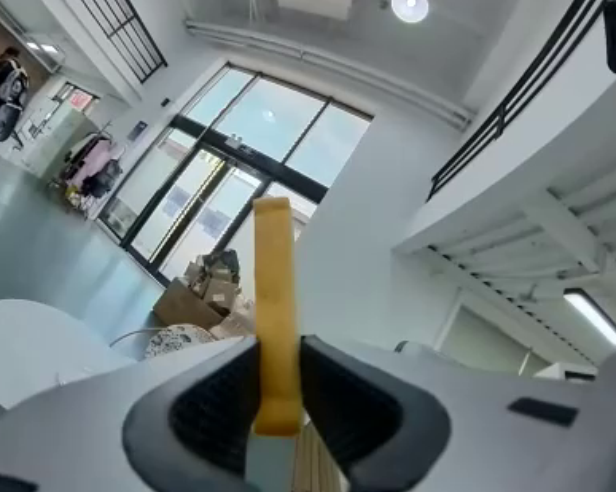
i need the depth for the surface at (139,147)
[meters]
3.554 meters
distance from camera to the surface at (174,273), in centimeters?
341.2 centimeters
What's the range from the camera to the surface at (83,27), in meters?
1.862 meters
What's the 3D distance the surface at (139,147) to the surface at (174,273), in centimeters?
250.7 centimeters
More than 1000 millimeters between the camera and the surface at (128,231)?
yes
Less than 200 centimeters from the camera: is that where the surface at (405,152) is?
no
